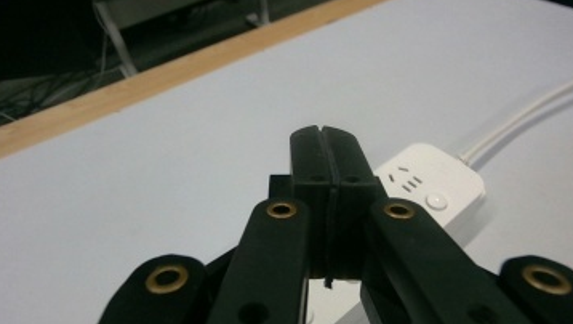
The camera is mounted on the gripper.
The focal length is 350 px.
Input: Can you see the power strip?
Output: yep
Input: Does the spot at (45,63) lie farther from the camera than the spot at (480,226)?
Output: yep
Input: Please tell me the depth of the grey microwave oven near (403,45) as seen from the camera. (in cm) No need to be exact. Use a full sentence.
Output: I'd need a view that shows the grey microwave oven, and this one doesn't.
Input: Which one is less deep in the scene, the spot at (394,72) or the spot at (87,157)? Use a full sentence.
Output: Of the spot at (394,72) and the spot at (87,157), the lower depth value goes to the spot at (87,157).
